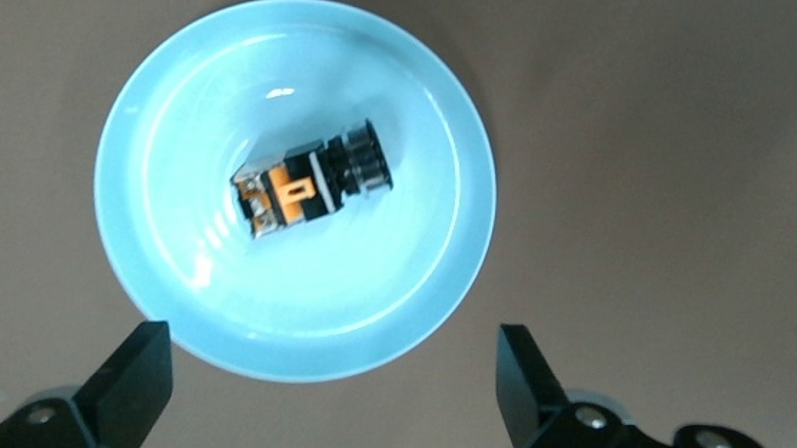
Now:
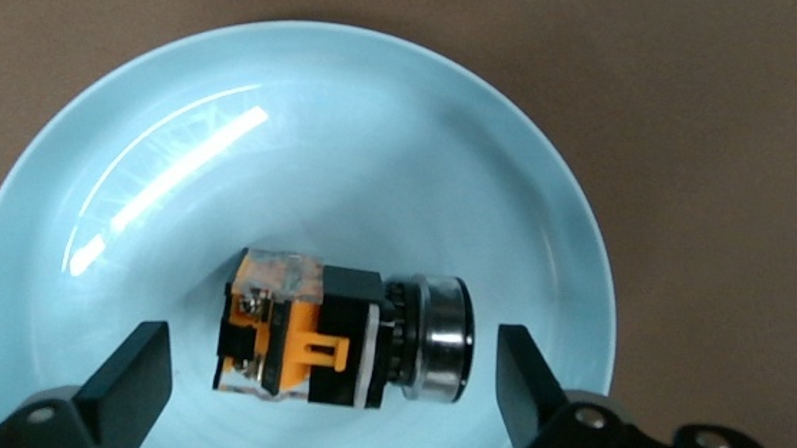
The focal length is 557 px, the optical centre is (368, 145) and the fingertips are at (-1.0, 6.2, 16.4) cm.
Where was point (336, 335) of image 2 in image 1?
[301, 178]
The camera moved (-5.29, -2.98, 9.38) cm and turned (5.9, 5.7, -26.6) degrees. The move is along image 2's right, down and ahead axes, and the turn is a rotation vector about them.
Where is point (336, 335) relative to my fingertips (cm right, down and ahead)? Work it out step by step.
In image 1: (301, 178)
Lens distortion: small
Corrected for the turn = (301, 178) rotated by (-5.9, -5.7, 26.6) degrees = (224, 188)
Parallax in y = 188 - 335 = -147 px
Pixels from centre = 188 - 145 = 43 px
Depth = (focal length * move down - pixels from centre * move ahead) / parallax = (557 * (-2.98) - 43 * 9.38) / (-147) = (-1659.86 - 403.34) / (-147) = -2063.2 / (-147) = 14.0 cm
Right of the camera = (x - centre x) * depth / focal length = (336 - 368) * 14.0 / 557 = -0.8 cm
Down from the camera = (y - centre y) * depth / focal length = (335 - 145) * 14.0 / 557 = 4.8 cm
From the fingertips = (right, down, depth) - fingertips = (-0.8, 4.8, 14.0) - (-1.0, 6.2, 16.4) = (0.2, -1.4, -2.4) cm
Between the fingers? maybe
